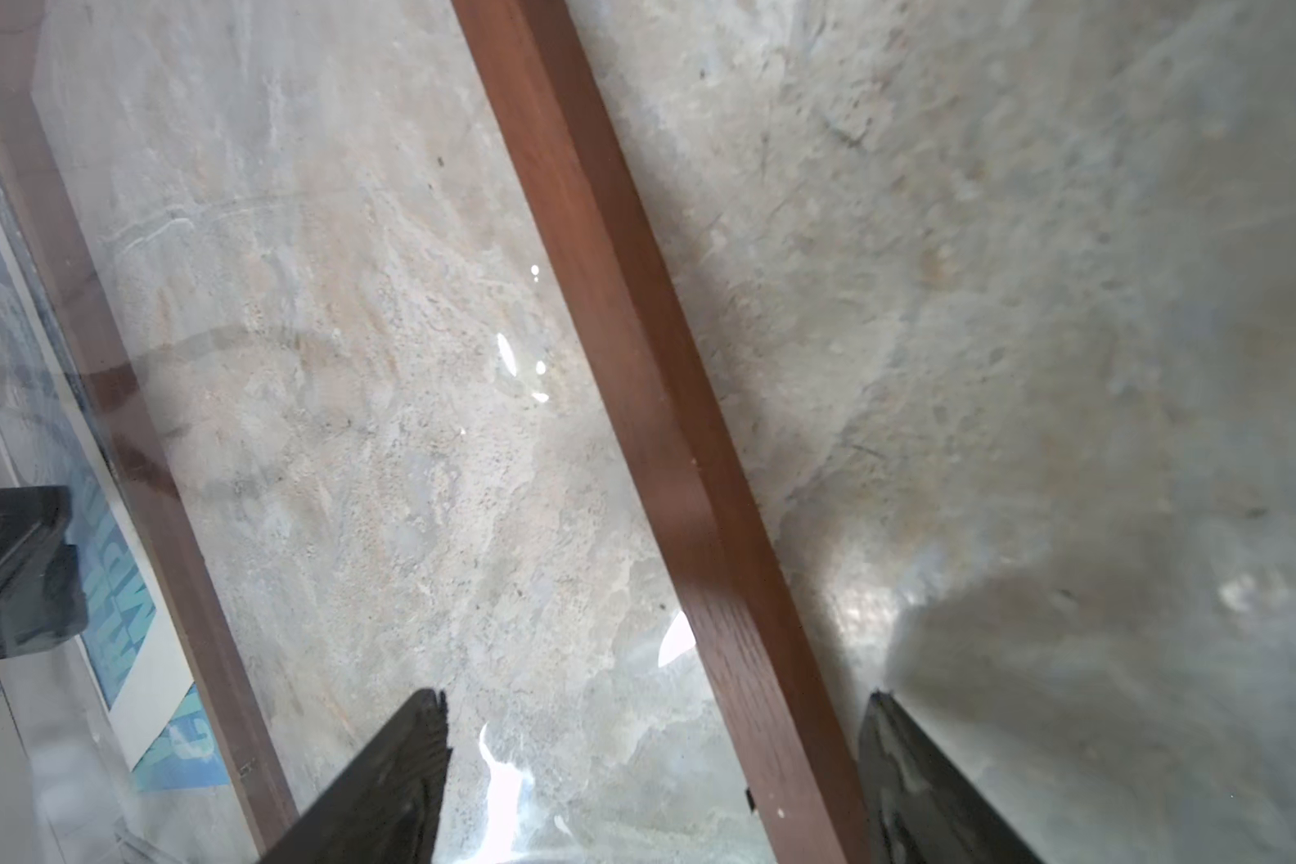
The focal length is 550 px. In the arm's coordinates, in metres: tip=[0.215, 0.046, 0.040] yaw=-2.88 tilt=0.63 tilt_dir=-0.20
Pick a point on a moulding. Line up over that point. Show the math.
Moulding: at (581, 222)
Going straight down, the gripper lands at: (709, 659)
Error right in the picture ≈ -0.028 m
Error up in the picture ≈ 0.081 m
Picture right, in the arm's axes = (cos(yaw), sin(yaw)) = (cos(-2.88), sin(-2.88)) = (-0.966, -0.259)
Picture up, in the arm's axes = (-sin(yaw), cos(yaw)) = (0.259, -0.966)
Move = error right × picture right + error up × picture up = -0.028 × (-0.966, -0.259) + 0.081 × (0.259, -0.966) = (0.048, -0.071) m
Goal = tip + move = (0.215, 0.046) + (0.048, -0.071) = (0.263, -0.025) m
Length of the move = √(0.048² + (-0.071)²) = 0.086 m
Lined up already (within 0.02 m)? 0.086 ≥ 0.02, so no
